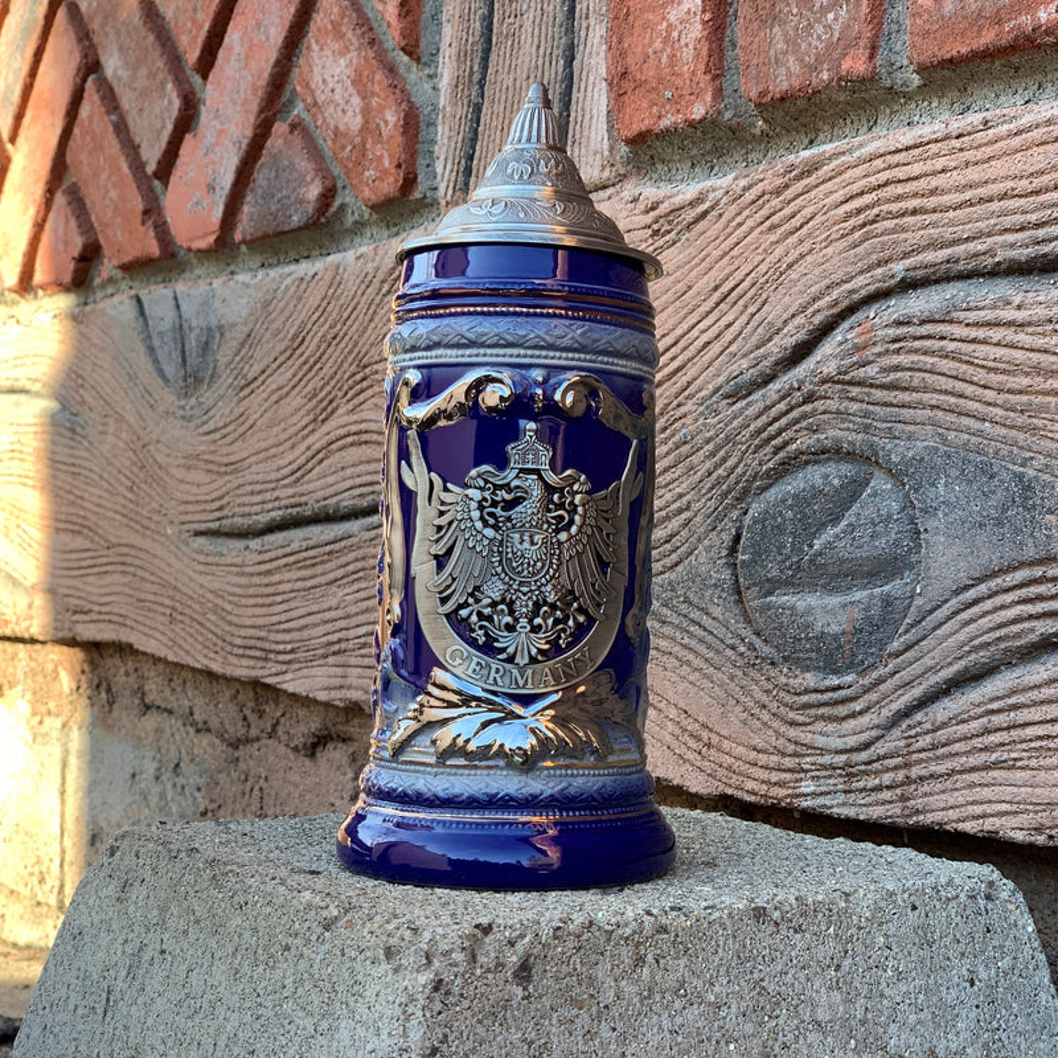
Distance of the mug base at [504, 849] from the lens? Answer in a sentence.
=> Seen from the camera, the mug base at [504, 849] lies at a depth of 60.7 centimetres.
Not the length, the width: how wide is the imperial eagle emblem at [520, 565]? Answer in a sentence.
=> From the image, the width of the imperial eagle emblem at [520, 565] is estimated at 6.3 centimetres.
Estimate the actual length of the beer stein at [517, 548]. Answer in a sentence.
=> End to end, the beer stein at [517, 548] spans about 23.7 centimetres.
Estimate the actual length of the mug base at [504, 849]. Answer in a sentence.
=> Tip to tip, the mug base at [504, 849] measures about 9.7 centimetres.
